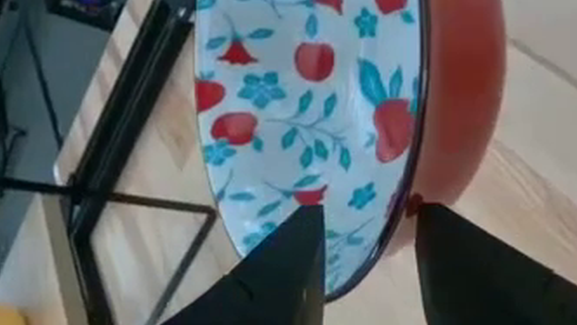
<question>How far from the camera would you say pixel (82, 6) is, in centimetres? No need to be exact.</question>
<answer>Estimated at 242 cm.</answer>
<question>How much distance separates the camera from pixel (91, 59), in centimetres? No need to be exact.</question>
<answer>Looks like 328 cm.</answer>
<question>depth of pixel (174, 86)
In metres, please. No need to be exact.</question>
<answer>Estimated at 0.59 m.</answer>
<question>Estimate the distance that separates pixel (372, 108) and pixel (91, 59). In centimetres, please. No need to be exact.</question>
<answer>roughly 336 cm</answer>
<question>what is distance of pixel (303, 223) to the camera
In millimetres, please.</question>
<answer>Pixel (303, 223) sits about 95 mm away.</answer>
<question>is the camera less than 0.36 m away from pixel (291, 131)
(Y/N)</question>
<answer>Y.</answer>
